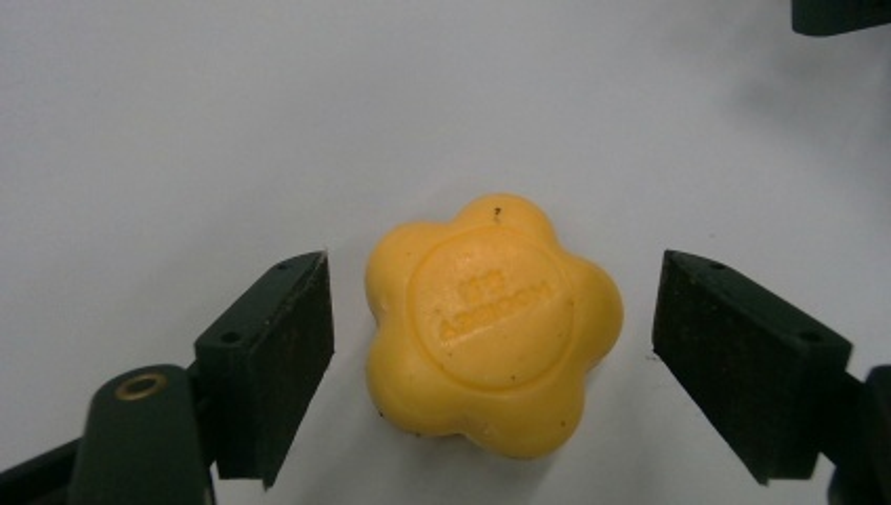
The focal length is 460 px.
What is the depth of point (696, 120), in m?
0.172
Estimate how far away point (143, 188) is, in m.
0.152
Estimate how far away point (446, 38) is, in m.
0.184
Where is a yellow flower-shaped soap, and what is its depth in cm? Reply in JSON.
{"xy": [496, 310], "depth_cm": 10.4}
